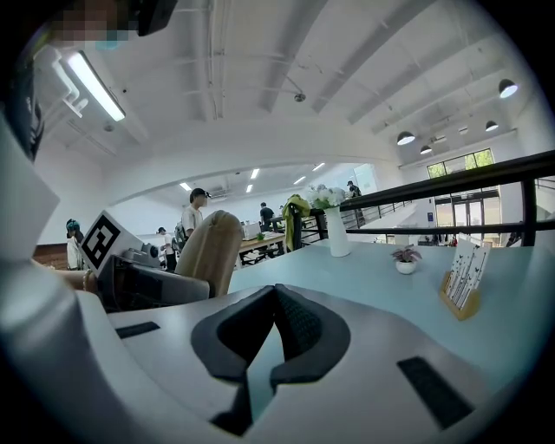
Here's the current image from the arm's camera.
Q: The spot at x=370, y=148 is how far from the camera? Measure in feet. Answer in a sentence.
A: Seen from the camera, the spot at x=370, y=148 lies at a depth of 11.6 feet.
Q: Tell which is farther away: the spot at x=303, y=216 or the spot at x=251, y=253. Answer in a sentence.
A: When the spot at x=303, y=216 and the spot at x=251, y=253 are compared by camera distance, the farther is the spot at x=251, y=253.
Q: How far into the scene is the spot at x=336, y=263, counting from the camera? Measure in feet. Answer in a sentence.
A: In this image, the depth of the spot at x=336, y=263 is roughly 1.7 feet.
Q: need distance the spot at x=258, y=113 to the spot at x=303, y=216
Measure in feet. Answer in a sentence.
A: A string stretched from the spot at x=258, y=113 to the spot at x=303, y=216 would measure 9.2 feet.
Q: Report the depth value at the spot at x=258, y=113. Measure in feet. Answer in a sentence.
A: The range from the camera to the spot at x=258, y=113 is 8.3 feet.
